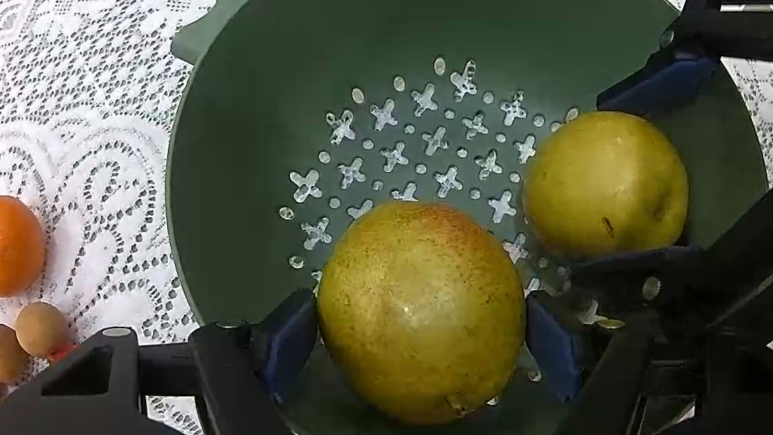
> Moving straight at a fixed speed, which of the reddish-yellow pear or the green colander would take the camera fewer seconds to touch?
The reddish-yellow pear.
> To focus on the green colander instead of the reddish-yellow pear, should a photographer set the lens farther or nearer?
Farther.
